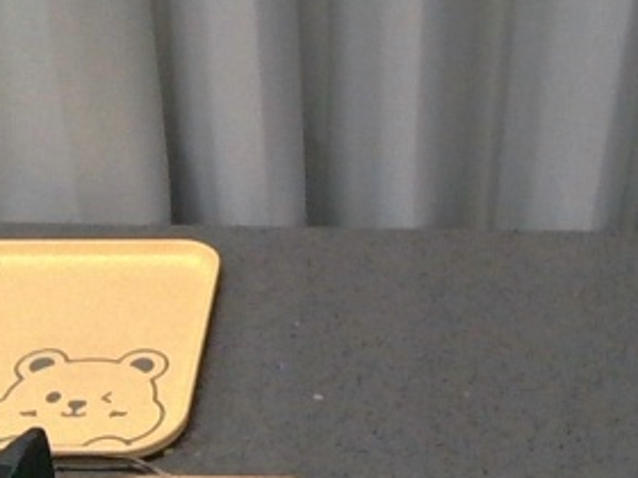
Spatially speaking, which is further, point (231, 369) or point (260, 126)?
point (260, 126)

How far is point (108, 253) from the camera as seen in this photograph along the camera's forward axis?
687mm

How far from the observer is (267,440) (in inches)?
20.07

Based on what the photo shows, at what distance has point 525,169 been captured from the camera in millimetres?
721

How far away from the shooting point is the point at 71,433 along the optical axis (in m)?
0.51

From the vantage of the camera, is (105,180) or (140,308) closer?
(140,308)

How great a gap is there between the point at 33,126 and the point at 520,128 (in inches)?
14.76

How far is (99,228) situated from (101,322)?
13.6cm

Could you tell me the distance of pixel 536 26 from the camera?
66.7cm

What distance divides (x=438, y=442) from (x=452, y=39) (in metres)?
0.31

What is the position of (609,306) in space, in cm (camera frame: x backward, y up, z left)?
(-62.6, -4.7, -20.2)

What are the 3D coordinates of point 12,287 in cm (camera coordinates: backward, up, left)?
(-65.0, -3.5, 21.8)

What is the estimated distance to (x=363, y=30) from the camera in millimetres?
675

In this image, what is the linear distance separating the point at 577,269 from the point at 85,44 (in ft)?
1.29

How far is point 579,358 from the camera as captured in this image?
22.52 inches

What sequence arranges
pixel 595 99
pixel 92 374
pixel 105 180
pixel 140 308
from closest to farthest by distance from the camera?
1. pixel 92 374
2. pixel 140 308
3. pixel 595 99
4. pixel 105 180

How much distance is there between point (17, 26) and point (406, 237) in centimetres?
32.9

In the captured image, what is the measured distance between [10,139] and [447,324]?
366mm

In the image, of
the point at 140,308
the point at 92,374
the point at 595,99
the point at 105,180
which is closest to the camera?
the point at 92,374

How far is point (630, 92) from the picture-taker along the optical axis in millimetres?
672

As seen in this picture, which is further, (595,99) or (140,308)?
(595,99)

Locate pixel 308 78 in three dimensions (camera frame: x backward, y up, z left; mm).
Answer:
(-702, 124, 8)

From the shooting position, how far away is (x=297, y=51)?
26.86 inches
